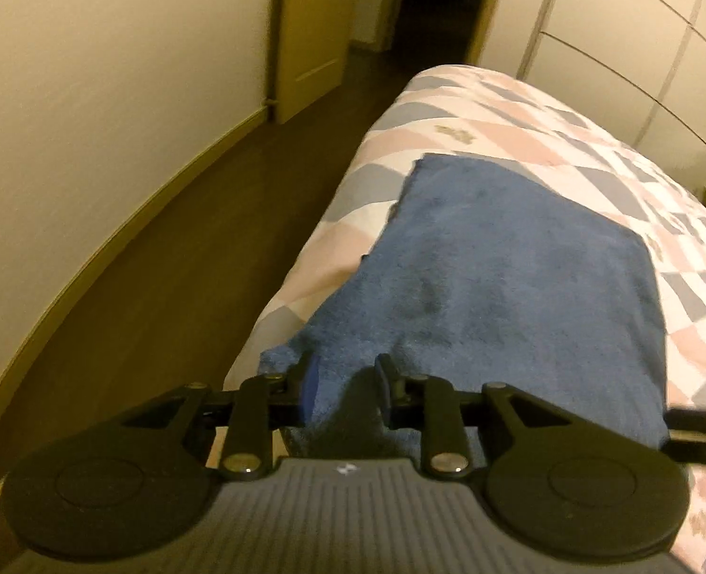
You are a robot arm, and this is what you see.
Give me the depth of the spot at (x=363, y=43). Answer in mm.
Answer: The camera is separated from the spot at (x=363, y=43) by 2722mm.
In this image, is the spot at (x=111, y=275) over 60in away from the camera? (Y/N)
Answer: N
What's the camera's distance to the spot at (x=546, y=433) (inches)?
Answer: The distance from the camera to the spot at (x=546, y=433) is 2.5in.
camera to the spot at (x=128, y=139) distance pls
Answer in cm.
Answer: The camera is separated from the spot at (x=128, y=139) by 85.9cm.
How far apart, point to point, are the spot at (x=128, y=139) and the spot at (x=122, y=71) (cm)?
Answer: The distance of the spot at (x=128, y=139) from the spot at (x=122, y=71) is about 22.7cm.
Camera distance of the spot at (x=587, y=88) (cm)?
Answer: The spot at (x=587, y=88) has a depth from the camera of 151.8cm.
